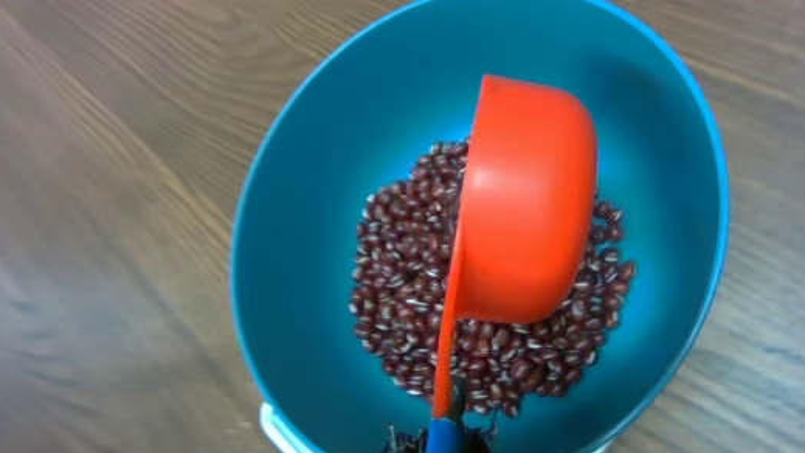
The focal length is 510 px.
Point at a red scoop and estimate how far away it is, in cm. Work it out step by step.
Position in the image: (526, 202)
Opposite edges: (452, 244), (578, 265)
Apparent size = √((578 − 452)² + (265 − 244)²) = 128 px
Actual size ≈ 2.9 cm
Distance = focal length × actual size / apparent size = 510 × 2.9 / 128 = 11.6 cm
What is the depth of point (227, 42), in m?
0.384
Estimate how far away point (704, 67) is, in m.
0.243
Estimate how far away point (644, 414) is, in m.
0.217
